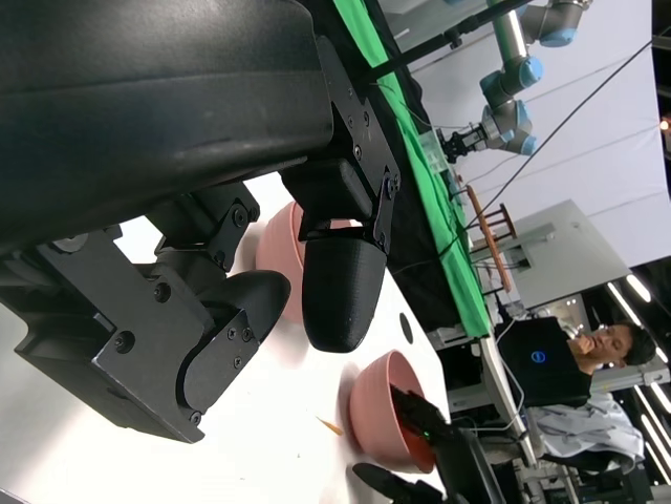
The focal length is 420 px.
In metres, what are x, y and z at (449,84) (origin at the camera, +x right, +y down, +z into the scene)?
(0.549, -0.852, 2.107)

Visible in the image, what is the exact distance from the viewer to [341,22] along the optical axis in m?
0.901

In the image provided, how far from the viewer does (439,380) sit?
2.851 feet

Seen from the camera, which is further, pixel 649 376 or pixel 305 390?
pixel 649 376

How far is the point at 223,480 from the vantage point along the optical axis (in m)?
0.246

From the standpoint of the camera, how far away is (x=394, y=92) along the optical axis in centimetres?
112.2

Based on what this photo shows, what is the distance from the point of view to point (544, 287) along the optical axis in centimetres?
165.1

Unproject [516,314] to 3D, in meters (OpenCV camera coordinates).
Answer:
(0.783, 0.279, 1.853)

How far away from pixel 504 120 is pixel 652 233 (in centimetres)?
179.0

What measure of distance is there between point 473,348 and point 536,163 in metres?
1.276

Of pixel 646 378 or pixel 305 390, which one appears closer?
pixel 305 390

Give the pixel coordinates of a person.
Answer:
(587, 356)

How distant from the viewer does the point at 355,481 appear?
389mm

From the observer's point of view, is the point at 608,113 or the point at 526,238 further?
the point at 608,113

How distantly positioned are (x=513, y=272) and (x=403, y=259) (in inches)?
32.60

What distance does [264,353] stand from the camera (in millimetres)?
334

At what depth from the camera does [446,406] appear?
829 mm

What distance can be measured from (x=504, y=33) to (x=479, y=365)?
1.197 m
